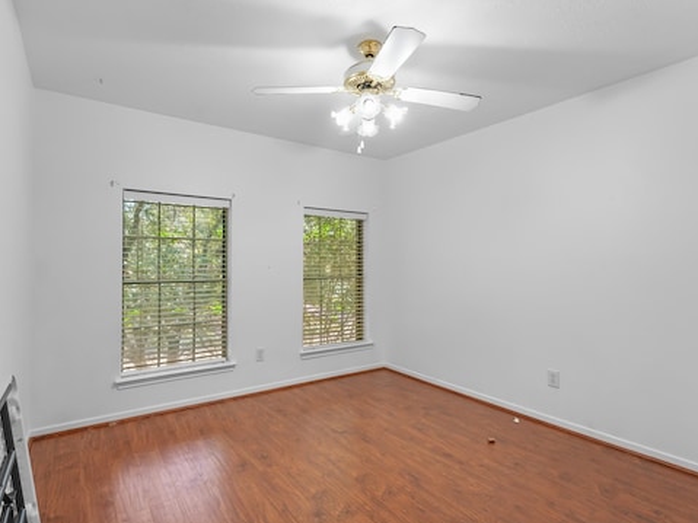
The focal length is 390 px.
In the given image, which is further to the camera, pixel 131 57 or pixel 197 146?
pixel 197 146

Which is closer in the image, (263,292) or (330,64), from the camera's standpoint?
(330,64)

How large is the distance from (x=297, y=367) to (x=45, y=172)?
110 inches

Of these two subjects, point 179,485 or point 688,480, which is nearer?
point 179,485

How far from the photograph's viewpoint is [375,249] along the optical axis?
4.72 metres

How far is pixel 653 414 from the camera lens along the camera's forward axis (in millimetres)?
2758

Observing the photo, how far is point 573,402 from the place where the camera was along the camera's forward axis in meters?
3.13

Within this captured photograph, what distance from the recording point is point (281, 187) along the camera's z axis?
3897 mm

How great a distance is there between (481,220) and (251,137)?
2.35 meters

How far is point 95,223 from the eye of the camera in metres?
2.86

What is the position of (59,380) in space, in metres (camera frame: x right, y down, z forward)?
(-2.18, 0.89, 2.69)

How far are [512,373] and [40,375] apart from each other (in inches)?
149

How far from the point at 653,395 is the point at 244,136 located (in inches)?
149

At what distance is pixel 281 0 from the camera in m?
1.85

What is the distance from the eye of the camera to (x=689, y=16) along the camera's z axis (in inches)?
85.3

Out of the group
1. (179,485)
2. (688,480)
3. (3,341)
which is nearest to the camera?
(3,341)

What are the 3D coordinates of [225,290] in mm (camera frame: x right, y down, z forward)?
(-1192, 276, 3572)

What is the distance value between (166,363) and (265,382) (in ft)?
3.21

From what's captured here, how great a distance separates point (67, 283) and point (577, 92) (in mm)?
4096

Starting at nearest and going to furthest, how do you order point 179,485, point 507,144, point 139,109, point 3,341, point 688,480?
point 3,341 < point 179,485 < point 688,480 < point 139,109 < point 507,144

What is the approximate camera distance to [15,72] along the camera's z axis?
1.87 metres

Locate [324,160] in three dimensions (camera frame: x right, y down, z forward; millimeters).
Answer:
(-292, -1109, 4237)

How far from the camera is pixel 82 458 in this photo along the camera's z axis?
235 cm
